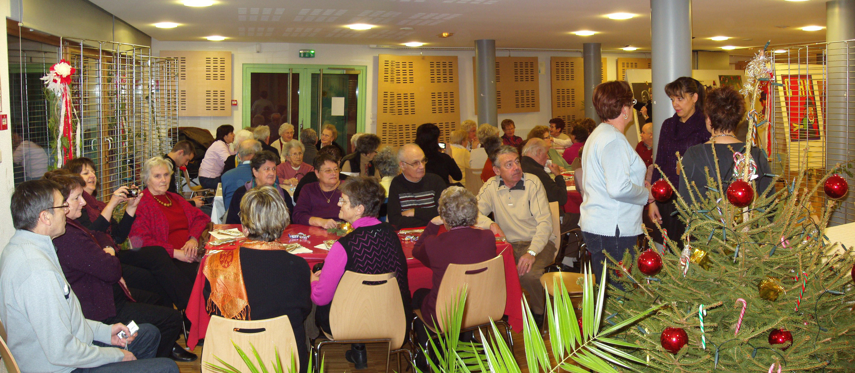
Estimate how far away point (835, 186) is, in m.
1.862
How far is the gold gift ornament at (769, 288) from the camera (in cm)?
163.9
